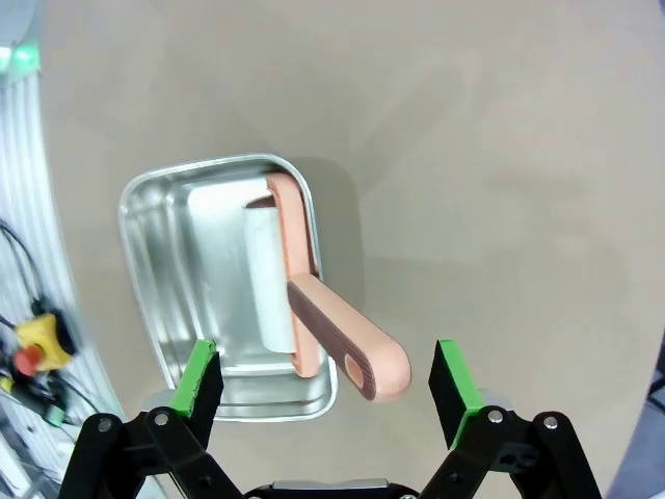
Q: Let me know the depth of the white roller located at x=265, y=274.
A: roughly 24.1cm
Q: From where this photo was taken, how far away is the spot at x=587, y=381?
A: roughly 30.6cm
Q: What's the distance from my viewpoint to the spot at x=149, y=429?
A: roughly 8.3cm
Q: Tell me: the spot at x=619, y=316 or the spot at x=323, y=51, which is nearer the camera?
A: the spot at x=323, y=51
Q: I'm wondering how far the spot at x=512, y=348 is from the white roller located at x=265, y=274.
A: roughly 22.2cm
